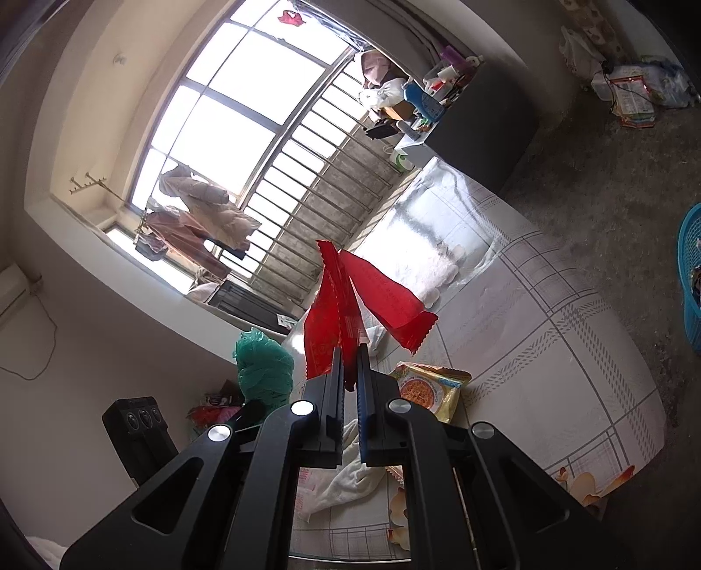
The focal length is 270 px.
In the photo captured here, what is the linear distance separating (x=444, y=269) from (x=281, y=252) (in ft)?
7.921

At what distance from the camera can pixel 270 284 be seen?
9.037ft

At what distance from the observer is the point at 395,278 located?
400 millimetres

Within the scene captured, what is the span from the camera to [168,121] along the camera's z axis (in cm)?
187.2

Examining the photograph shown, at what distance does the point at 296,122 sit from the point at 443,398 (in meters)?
2.356

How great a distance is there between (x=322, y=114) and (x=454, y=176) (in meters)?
2.032

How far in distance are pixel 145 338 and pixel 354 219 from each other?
1974mm

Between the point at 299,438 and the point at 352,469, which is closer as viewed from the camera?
the point at 299,438

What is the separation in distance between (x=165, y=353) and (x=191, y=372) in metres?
0.191

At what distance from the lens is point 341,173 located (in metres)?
2.223

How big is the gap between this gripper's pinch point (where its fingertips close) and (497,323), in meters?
0.148

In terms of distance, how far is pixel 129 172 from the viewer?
78.93 inches

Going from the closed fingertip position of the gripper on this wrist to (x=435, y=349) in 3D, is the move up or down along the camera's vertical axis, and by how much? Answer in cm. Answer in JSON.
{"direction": "down", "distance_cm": 2.4}

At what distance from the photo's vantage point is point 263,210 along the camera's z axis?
233.5 centimetres

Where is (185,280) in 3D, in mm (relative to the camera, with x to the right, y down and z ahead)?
(-1767, -102, 2561)

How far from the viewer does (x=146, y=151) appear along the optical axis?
1981 millimetres

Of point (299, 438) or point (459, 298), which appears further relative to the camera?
point (459, 298)

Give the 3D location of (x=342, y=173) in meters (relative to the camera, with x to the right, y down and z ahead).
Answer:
(-0.043, -1.019, 2.224)

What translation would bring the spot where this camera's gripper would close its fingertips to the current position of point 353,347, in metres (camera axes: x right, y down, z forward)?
(0.001, -0.013, -0.021)

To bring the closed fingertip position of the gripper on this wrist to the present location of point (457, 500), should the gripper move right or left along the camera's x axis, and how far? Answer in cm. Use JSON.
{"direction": "right", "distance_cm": 2.1}

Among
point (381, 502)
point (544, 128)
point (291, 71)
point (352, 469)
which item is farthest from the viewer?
point (291, 71)

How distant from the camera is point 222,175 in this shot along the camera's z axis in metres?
2.226

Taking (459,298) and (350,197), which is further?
(350,197)

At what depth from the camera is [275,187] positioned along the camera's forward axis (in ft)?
7.334

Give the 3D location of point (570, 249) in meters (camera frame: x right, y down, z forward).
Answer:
(0.645, -0.117, 0.578)

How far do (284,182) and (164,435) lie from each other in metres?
2.325

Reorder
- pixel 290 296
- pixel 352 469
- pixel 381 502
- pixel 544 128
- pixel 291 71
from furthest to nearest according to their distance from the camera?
pixel 290 296, pixel 291 71, pixel 544 128, pixel 352 469, pixel 381 502
